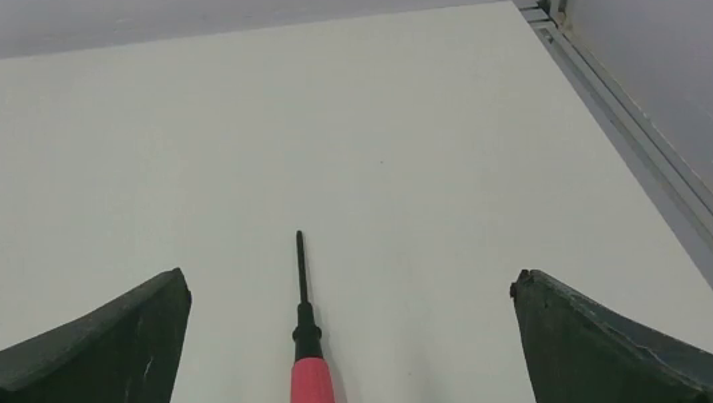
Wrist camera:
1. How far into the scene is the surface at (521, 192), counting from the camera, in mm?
392 mm
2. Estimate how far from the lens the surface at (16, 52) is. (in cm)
58.6 cm
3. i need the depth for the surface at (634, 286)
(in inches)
13.0 in
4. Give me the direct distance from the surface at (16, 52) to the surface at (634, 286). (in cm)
60.1 cm
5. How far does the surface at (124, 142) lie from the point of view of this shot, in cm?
46.5 cm
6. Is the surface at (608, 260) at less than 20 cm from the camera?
no
